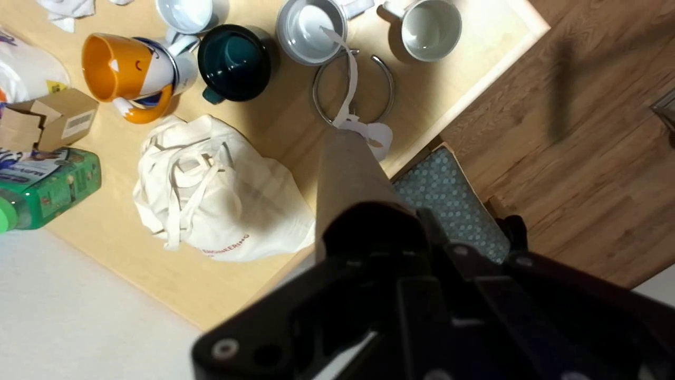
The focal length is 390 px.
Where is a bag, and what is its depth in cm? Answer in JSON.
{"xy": [226, 200], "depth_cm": 59.9}
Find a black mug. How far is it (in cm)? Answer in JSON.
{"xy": [236, 62], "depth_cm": 61.5}
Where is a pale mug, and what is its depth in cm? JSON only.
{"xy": [431, 29], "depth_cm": 53.8}
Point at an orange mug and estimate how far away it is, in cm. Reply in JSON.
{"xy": [126, 63], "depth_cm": 48.4}
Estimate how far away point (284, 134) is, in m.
0.661
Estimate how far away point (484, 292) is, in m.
0.098
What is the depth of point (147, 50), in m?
0.516
